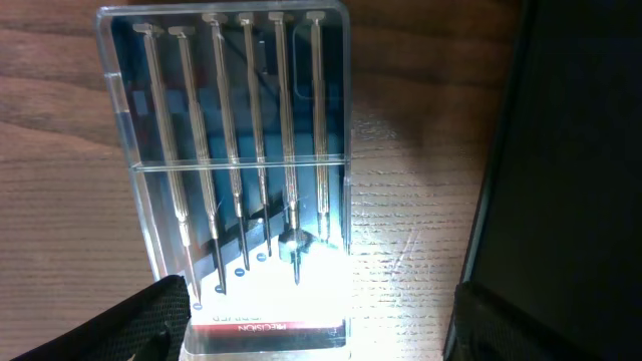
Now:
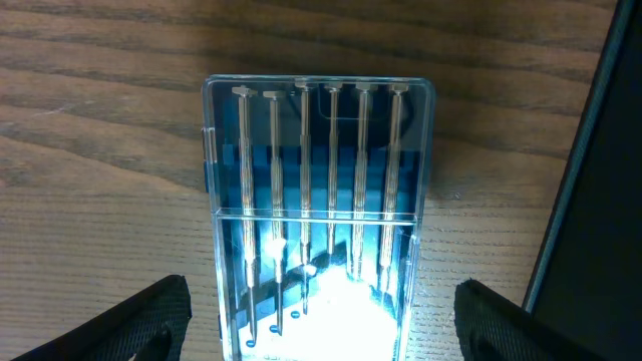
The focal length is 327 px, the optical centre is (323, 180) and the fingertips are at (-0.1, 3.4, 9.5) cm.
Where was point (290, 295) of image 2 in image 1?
[228, 251]
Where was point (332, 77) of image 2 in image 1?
[241, 3]
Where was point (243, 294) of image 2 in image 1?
[180, 255]
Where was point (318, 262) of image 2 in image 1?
[254, 214]
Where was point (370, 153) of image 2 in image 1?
[293, 92]
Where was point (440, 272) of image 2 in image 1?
[384, 217]
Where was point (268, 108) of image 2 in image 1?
[178, 48]
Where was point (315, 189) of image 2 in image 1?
[240, 134]
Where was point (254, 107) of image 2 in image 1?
[164, 48]
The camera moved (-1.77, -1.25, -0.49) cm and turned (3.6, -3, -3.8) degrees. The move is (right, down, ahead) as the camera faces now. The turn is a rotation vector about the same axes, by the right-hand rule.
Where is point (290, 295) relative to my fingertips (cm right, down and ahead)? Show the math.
Match in image 1: (228, 251)
Lens distortion: small
Without the rotation = (228, 251) rotated by (-3.6, 3, 3.8) degrees = (240, 266)
Parallax in x = 240 - 290 = -50 px
Pixels from centre = 240 - 323 = -83 px
Depth = (focal length × move right - pixels from centre × move ahead) / parallax = (327 × (-1.77) - (-83) × (-0.49)) / (-50) = (-578.79 - 40.67) / (-50) = -619.46 / (-50) = 12.4 cm
Right of the camera = (x - centre x) × depth / focal length = (290 - 323) × 12.4 / 327 = -1.3 cm
Down from the camera = (y - centre y) × depth / focal length = (295 - 180) × 12.4 / 327 = 4.4 cm
From the fingertips = (right, down, depth) - fingertips = (-1.3, 4.4, 12.4) - (-0.1, 3.4, 9.5) = (-1.2, 1.0, 2.9) cm
If I closed now, would that point be between the fingertips? no
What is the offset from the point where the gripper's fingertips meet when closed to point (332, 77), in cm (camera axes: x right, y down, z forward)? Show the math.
Match in image 1: (241, 3)
Lens distortion: small
Without the rotation = (241, 3) rotated by (-3.6, 3, 3.8) degrees = (272, 26)
Parallax in x = 272 - 332 = -60 px
Pixels from centre = 272 - 323 = -51 px
Depth = (focal length × move right - pixels from centre × move ahead) / parallax = (327 × (-1.77) - (-51) × (-0.49)) / (-60) = (-578.79 - 24.99) / (-60) = -603.78 / (-60) = 10.1 cm
Right of the camera = (x - centre x) × depth / focal length = (332 - 323) × 10.1 / 327 = 0.3 cm
Down from the camera = (y - centre y) × depth / focal length = (77 - 180) × 10.1 / 327 = -3.2 cm
From the fingertips = (right, down, depth) - fingertips = (0.3, -3.2, 10.1) - (-0.1, 3.4, 9.5) = (0.4, -6.6, 0.6) cm
If I closed now, would that point be between the fingertips? no
